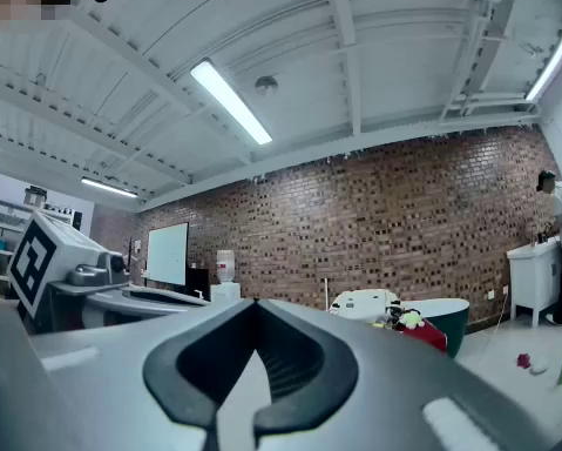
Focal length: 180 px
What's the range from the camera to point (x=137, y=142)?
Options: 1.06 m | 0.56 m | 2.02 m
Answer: 2.02 m
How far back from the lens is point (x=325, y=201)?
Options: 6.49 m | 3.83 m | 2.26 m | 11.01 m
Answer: 2.26 m
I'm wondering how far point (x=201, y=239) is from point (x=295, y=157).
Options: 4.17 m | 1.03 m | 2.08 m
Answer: 2.08 m
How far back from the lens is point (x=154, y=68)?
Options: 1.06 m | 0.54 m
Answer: 1.06 m
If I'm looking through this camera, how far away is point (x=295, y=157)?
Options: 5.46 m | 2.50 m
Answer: 2.50 m
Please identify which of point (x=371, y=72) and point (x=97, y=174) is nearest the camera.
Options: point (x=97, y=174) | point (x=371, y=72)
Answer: point (x=371, y=72)
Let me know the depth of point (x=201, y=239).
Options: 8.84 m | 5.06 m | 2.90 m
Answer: 2.90 m
